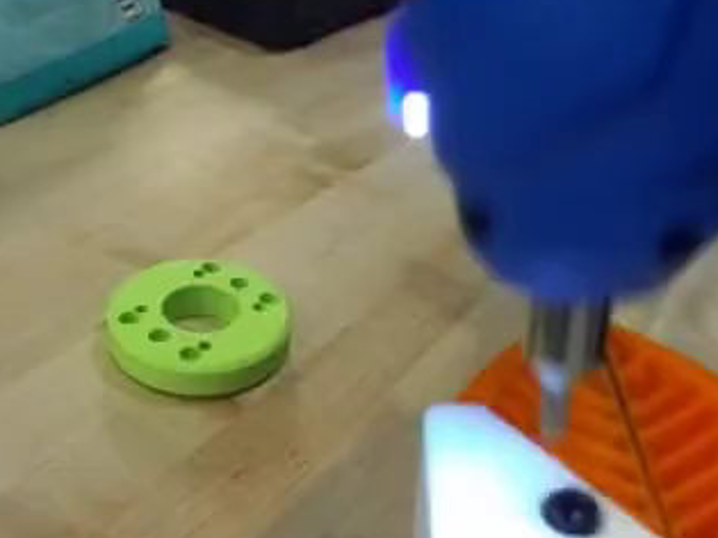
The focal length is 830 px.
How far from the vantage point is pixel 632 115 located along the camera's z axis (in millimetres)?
88

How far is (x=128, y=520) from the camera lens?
327mm

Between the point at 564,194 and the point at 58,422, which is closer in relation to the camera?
the point at 564,194

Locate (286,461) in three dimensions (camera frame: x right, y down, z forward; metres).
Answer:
(-0.032, 0.085, 0.362)

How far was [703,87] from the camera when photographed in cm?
8.7

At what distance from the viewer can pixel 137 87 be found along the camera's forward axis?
650 millimetres

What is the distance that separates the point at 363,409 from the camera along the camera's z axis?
39.5cm

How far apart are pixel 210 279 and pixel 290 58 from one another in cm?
36.6

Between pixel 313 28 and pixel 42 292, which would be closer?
pixel 42 292

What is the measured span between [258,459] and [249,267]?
0.475 feet

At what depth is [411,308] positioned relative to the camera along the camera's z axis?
0.47 metres

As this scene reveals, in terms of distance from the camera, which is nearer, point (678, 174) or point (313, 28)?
point (678, 174)

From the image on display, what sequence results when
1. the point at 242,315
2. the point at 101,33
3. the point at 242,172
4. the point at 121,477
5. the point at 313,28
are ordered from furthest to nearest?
the point at 313,28, the point at 101,33, the point at 242,172, the point at 242,315, the point at 121,477

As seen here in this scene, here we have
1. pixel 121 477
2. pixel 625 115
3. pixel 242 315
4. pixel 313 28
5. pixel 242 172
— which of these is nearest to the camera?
pixel 625 115

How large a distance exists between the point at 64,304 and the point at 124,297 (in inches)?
1.64

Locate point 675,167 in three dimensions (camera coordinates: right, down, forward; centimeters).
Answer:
(3.5, -1.1, 9.1)

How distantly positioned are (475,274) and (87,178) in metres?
0.25

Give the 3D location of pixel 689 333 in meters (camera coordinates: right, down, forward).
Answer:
(0.196, 0.039, 0.485)

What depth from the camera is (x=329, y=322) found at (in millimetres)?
446

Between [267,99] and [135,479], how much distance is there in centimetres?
39.1

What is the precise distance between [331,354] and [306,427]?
54mm

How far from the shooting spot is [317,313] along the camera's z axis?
453 millimetres

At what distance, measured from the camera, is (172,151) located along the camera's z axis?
0.57 meters
